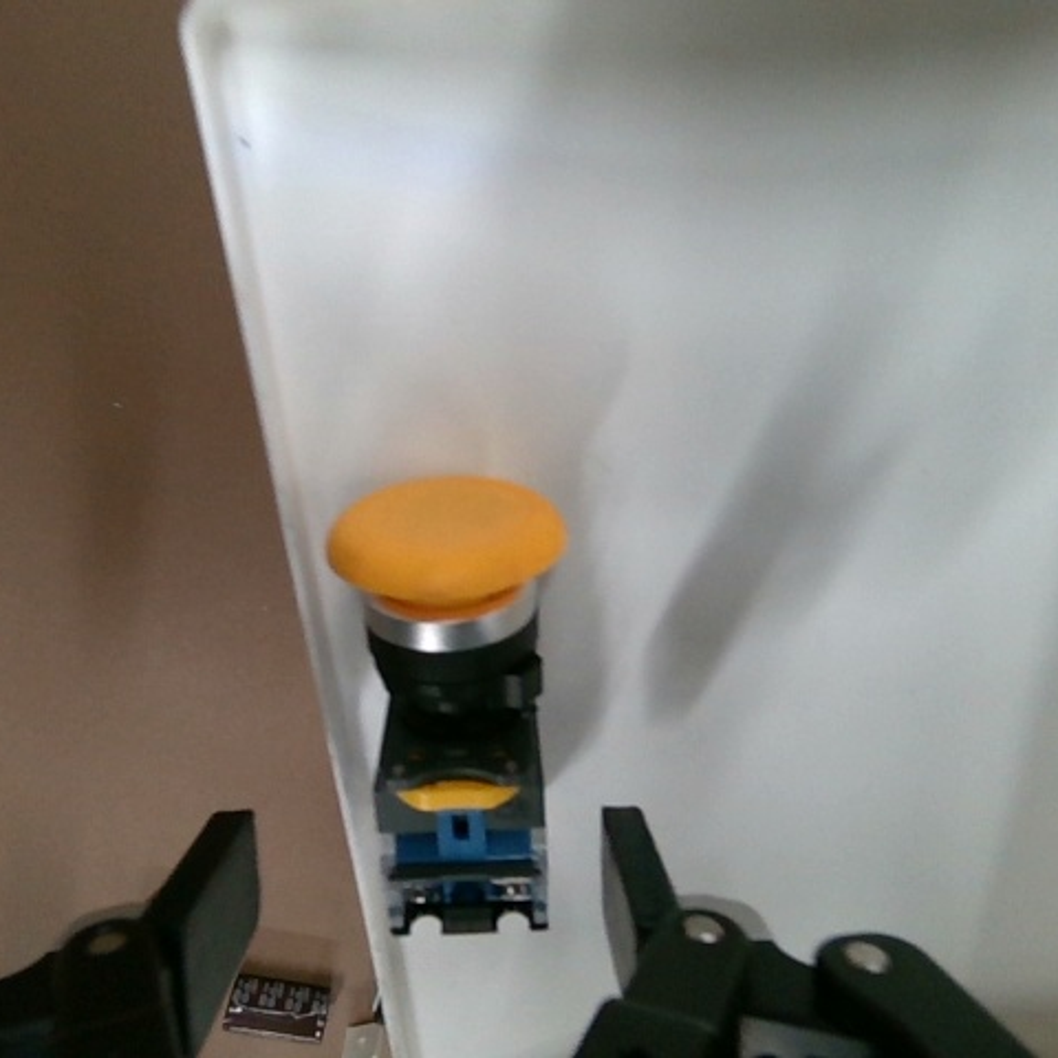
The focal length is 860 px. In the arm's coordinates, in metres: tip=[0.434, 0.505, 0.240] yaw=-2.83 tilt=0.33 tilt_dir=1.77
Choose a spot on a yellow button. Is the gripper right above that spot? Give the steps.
Yellow button: pixel (441, 545)
Going straight down, the gripper lands at: (427, 842)
Gap right in the picture ≈ 0.005 m
Gap up in the picture ≈ 0.060 m
Picture right, in the arm's axes = (cos(yaw), sin(yaw)) = (cos(-2.83), sin(-2.83)) = (-0.952, -0.307)
Picture up, in the arm's axes = (-sin(yaw), cos(yaw)) = (0.307, -0.952)
Move = gap right * picture right + gap up * picture up = 0.005 * (-0.952, -0.307) + 0.060 * (0.307, -0.952) = (0.014, -0.059) m
New position = tip + move = (0.434, 0.505) + (0.014, -0.059) = (0.448, 0.446) m
Length of the move = sqrt(0.014^2 + (-0.059)^2) = 0.061 m
Lined up (within 0.02 m)? 0.061 >= 0.02, so no
